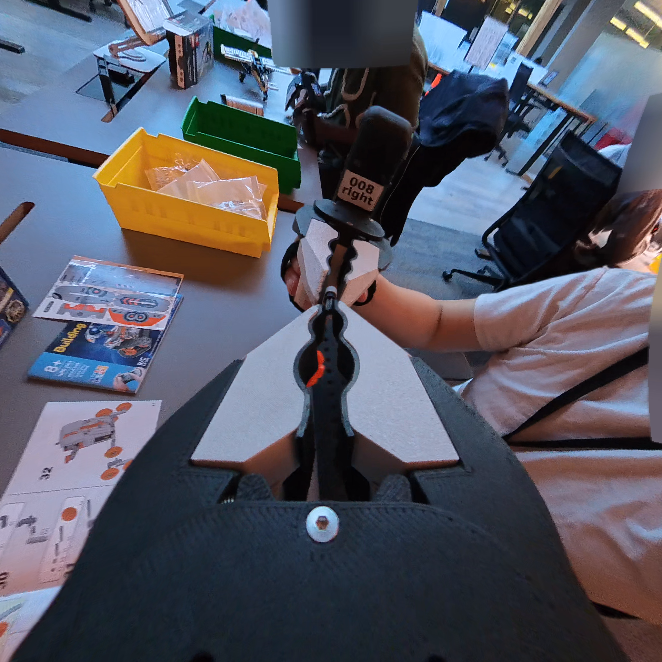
What is the distance between the camera and the spot at 64,143?
Answer:
24.7 inches.
For this image, is the spot at 30,8 less than 50 inches away from the camera?
Answer:
No.
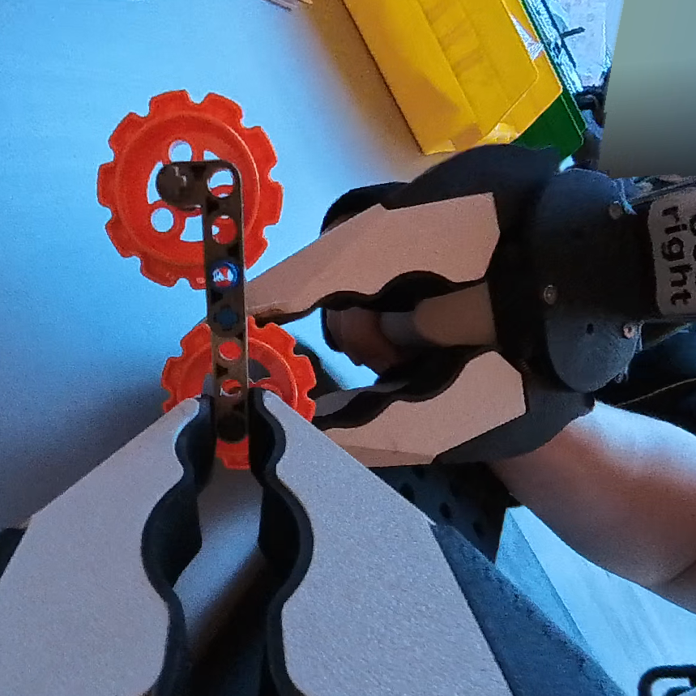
What is the distance between the camera and the spot at 454,473?
Answer:
12.7 inches.
For this image, is the spot at 91,172 less than 6 inches away from the camera?
Answer:
No.
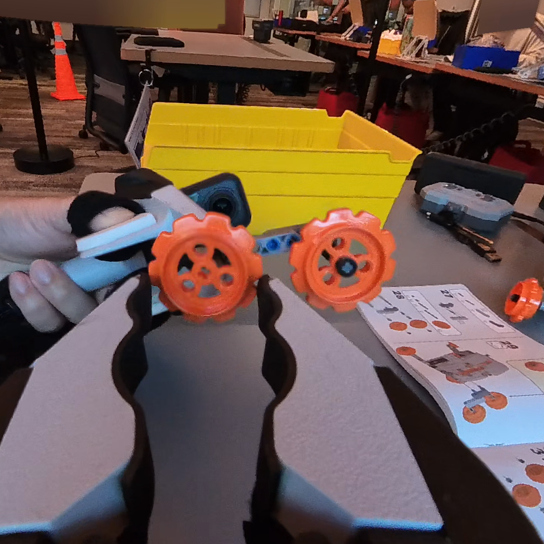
What is the distance between the camera and the open instruction booklet @ 495,383?
Answer:
11.8 inches.
For this image, is the spot at 69,342 less than 7 inches away from the camera?
Answer:
Yes.
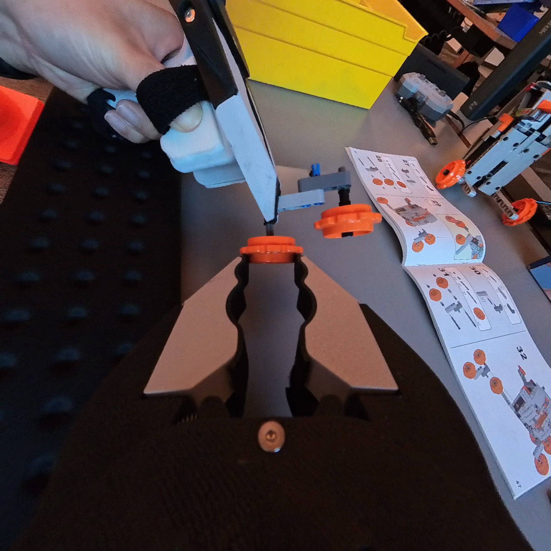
What is the distance between the camera and the beam @ 301,199?
Answer:
5.5 inches.
For this image, is the yellow bin @ 322,53 less than 20 inches away from the camera?
Answer:
Yes.
